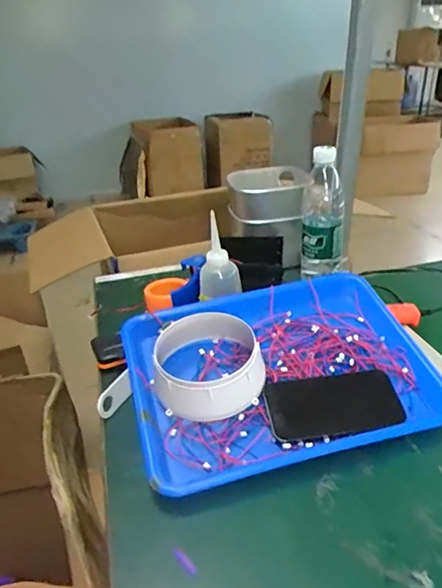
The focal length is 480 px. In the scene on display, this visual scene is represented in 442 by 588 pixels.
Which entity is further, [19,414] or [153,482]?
[19,414]

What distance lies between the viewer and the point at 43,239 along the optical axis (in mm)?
1401

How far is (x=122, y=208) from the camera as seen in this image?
126.5 cm

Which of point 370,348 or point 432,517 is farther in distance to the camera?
point 370,348

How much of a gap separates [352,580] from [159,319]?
35.7 centimetres

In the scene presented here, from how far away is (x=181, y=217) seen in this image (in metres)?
1.394

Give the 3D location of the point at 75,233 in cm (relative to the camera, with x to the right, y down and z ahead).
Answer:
(-41.1, -17.3, 136.9)

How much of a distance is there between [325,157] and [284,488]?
0.461m

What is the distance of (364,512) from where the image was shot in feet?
1.383

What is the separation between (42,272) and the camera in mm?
1548

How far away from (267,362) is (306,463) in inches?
5.44

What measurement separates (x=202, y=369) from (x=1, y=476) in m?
0.439

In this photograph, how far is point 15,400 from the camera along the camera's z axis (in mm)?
713

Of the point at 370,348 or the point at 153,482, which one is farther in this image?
the point at 370,348

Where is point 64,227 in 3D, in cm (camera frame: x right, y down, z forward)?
(-42.9, -18.2, 132.0)

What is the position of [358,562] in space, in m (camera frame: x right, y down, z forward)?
(0.112, 0.219, 0.389)

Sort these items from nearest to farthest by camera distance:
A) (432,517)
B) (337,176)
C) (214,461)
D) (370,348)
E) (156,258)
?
1. (432,517)
2. (214,461)
3. (370,348)
4. (337,176)
5. (156,258)

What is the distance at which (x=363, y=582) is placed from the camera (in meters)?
0.377

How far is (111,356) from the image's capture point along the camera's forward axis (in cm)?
62.7

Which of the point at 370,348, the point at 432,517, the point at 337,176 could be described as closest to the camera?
the point at 432,517

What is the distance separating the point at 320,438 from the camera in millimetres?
486

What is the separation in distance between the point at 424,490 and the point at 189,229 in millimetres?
1127

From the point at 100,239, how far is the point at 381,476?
1151mm
